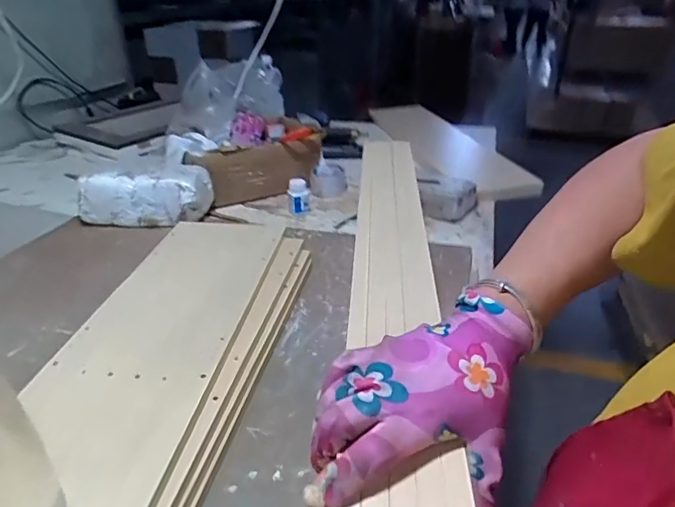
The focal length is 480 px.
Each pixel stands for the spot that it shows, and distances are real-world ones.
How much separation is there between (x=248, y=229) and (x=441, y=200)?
410mm

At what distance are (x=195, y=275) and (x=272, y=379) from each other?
0.205m

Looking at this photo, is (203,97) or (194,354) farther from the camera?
(203,97)

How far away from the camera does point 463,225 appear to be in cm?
100.2

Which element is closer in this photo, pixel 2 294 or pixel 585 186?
pixel 585 186

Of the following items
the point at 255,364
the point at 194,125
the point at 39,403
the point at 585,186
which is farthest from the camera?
the point at 194,125

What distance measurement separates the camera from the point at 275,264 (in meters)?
0.774

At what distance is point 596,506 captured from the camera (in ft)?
0.769

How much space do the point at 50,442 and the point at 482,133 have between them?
141.5cm

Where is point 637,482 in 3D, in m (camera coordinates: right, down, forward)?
(0.136, 0.103, 0.218)

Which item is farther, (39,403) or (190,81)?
(190,81)

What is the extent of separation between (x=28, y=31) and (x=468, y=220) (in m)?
1.739

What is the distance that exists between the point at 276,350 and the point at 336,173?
0.648 metres

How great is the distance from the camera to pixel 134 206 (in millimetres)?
997

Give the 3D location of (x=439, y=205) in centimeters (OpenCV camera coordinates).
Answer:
(21.6, -10.1, 102.3)

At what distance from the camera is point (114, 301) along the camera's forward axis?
2.209 ft

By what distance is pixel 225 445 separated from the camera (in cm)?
52.0

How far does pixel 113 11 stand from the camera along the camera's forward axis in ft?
6.342

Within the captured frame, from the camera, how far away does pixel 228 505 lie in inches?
18.57

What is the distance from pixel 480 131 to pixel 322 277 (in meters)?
0.947

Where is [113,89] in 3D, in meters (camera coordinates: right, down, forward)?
(-0.885, -0.645, 1.905)

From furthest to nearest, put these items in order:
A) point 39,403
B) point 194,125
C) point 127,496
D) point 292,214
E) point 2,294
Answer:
point 194,125 > point 292,214 > point 2,294 > point 39,403 > point 127,496

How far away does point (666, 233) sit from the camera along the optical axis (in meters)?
0.305
